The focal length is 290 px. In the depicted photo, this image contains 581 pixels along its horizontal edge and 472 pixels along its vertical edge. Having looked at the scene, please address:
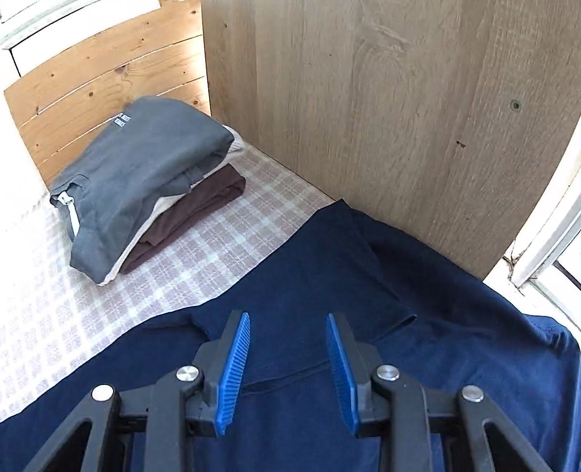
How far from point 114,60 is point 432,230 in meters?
0.57

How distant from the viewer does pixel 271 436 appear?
0.18 m

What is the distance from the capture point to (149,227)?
0.31 m

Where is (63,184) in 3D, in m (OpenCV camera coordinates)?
(-0.302, -0.070, 0.295)

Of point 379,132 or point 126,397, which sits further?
point 379,132

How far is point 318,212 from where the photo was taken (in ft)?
1.04

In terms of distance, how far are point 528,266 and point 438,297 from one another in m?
0.14

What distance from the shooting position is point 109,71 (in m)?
0.39

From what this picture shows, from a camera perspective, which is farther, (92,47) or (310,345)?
(92,47)

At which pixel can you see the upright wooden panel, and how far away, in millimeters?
[381, 69], 219 millimeters

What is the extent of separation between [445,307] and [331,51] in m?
0.28

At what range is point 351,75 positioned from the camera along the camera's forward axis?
0.813ft

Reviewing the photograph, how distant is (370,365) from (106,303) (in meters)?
0.29

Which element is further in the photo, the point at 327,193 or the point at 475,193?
the point at 327,193

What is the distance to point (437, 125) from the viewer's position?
0.21 m

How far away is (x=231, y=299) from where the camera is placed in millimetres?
257

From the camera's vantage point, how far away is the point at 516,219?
19.2 centimetres

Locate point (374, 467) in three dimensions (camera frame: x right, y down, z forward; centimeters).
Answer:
(6.6, 18.0, 16.6)
